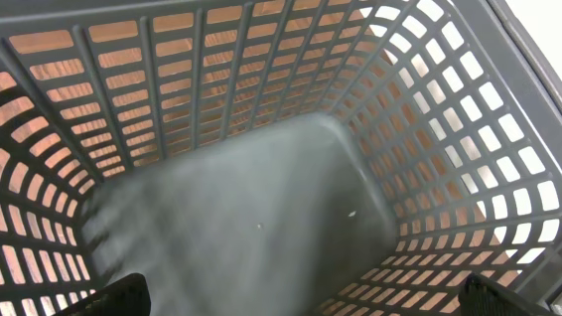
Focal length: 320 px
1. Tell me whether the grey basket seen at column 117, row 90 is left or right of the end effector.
left
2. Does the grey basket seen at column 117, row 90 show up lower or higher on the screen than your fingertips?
higher
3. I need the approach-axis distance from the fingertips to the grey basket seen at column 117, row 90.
7.3 in
